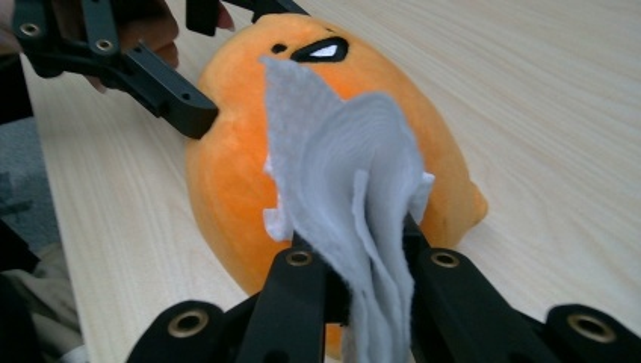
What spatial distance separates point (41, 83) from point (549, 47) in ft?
1.56

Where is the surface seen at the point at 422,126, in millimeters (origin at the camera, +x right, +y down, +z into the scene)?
(33, -18, 107)

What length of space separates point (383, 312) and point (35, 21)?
154 millimetres

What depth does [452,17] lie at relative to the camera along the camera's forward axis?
322 mm

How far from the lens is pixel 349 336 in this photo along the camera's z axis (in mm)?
71

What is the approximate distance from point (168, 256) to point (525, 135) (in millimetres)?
249

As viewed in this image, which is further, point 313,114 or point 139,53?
point 139,53

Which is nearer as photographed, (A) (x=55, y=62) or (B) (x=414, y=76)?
(A) (x=55, y=62)

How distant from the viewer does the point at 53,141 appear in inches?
10.63

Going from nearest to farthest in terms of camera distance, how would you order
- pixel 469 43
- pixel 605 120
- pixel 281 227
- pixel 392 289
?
pixel 392 289 → pixel 281 227 → pixel 605 120 → pixel 469 43

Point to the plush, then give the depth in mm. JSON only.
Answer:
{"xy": [227, 174], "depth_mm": 97}

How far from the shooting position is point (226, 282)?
18.6 cm

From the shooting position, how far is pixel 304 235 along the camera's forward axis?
7.8 centimetres

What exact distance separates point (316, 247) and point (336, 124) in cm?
3.2

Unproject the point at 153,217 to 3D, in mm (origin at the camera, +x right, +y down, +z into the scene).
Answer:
(-110, 24, 217)

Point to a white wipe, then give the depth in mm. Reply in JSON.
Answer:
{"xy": [339, 167], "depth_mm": 82}

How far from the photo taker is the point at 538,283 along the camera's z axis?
0.554 feet

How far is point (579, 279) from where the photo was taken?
16.8 cm

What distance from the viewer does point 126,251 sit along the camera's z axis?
0.20m
